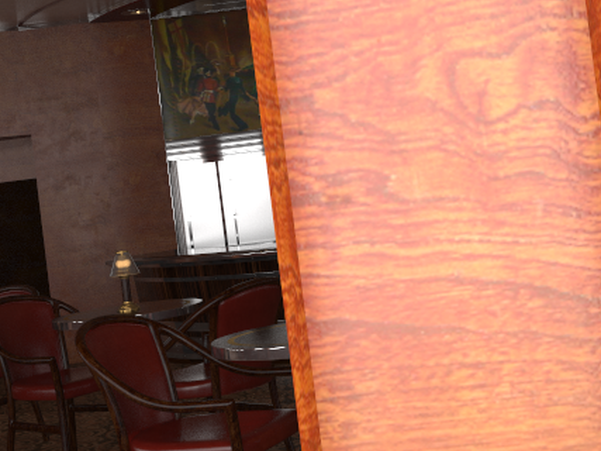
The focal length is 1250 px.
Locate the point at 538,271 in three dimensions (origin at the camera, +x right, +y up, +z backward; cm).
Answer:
(31, -6, -164)

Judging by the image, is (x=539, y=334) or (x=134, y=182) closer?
(x=539, y=334)

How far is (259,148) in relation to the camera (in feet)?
44.4

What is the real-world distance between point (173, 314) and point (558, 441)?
11.7 feet

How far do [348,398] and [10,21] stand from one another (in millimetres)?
11777

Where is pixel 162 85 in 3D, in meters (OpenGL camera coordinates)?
(-1.50, 1.52, -13.50)

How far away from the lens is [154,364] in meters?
4.11

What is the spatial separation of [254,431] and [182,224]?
10117mm

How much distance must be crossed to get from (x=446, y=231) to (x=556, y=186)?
0.15 metres

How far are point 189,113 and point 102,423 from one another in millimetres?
7005

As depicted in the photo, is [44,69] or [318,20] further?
[44,69]

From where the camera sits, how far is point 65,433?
5.23 m

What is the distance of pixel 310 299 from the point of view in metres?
1.68

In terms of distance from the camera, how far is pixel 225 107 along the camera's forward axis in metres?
13.5

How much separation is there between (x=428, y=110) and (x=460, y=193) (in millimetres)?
118

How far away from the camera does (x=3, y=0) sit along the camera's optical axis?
1153 cm

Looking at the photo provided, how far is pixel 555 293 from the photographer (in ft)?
5.38

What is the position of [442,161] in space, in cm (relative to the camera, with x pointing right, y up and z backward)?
(19, 8, -165)

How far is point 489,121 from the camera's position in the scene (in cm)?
164

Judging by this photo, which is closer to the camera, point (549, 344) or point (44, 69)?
point (549, 344)

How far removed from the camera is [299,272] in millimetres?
1668
